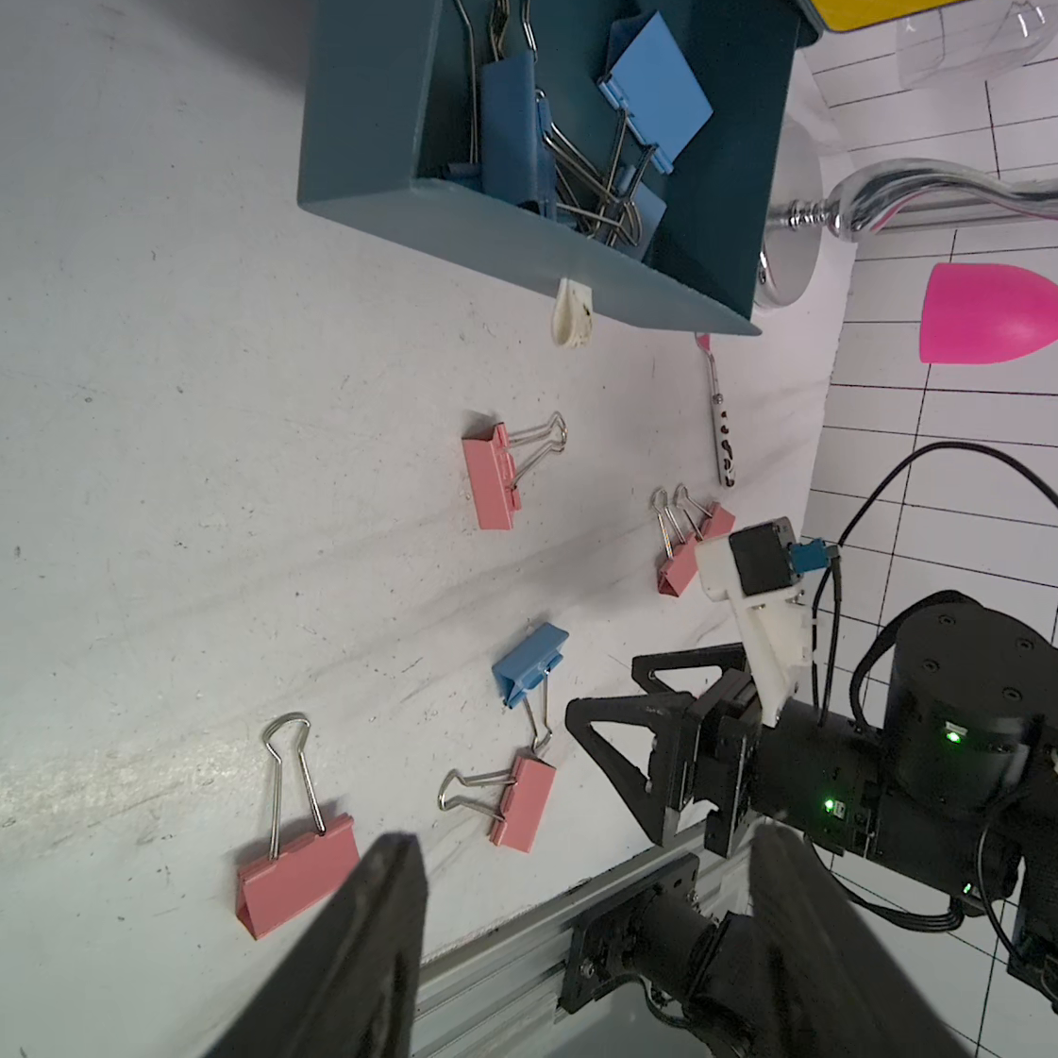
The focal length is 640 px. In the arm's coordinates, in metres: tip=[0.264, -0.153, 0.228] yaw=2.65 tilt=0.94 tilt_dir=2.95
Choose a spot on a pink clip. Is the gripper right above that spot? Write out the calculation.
Pink clip: at (496, 478)
Going straight down, the gripper lands at: (85, 564)
Offset right in the image ≈ 0.181 m
Offset up in the image ≈ 0.001 m
Image right, in the arm's axes = (cos(yaw), sin(yaw)) = (cos(2.65), sin(2.65)) = (-0.882, 0.472)
Image up, in the arm's axes = (-sin(yaw), cos(yaw)) = (-0.472, -0.882)
Move = offset right × image right + offset up × image up = 0.181 × (-0.882, 0.472) + 0.001 × (-0.472, -0.882) = (-0.160, 0.085) m
Target = tip + move = (0.264, -0.153) + (-0.160, 0.085) = (0.104, -0.068) m
Length of the move = √((-0.160)² + 0.085²) = 0.181 m
Lined up (within 0.02 m)? 0.181 ≥ 0.02, so no
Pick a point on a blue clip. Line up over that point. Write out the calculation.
Blue clip: at (522, 670)
Going straight down, the gripper lands at: (85, 564)
Offset right in the image ≈ 0.205 m
Offset up in the image ≈ -0.118 m
Image right, in the arm's axes = (cos(yaw), sin(yaw)) = (cos(2.65), sin(2.65)) = (-0.882, 0.472)
Image up, in the arm's axes = (-sin(yaw), cos(yaw)) = (-0.472, -0.882)
Move = offset right × image right + offset up × image up = 0.205 × (-0.882, 0.472) + (-0.118) × (-0.472, -0.882) = (-0.125, 0.201) m
Target = tip + move = (0.264, -0.153) + (-0.125, 0.201) = (0.139, 0.048) m
Length of the move = √((-0.125)² + 0.201²) = 0.237 m
Already lined up (within 0.02 m)? 0.237 ≥ 0.02, so no
